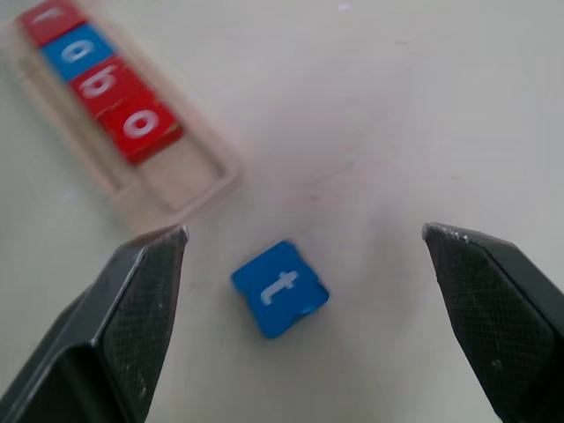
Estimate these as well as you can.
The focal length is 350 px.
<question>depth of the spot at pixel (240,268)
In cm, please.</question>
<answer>approx. 14.5 cm</answer>
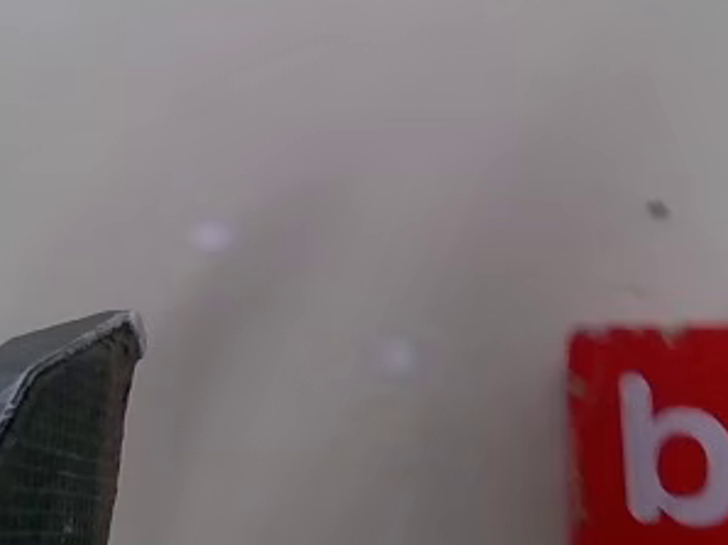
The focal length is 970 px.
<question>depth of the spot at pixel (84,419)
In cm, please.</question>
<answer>approx. 8.5 cm</answer>
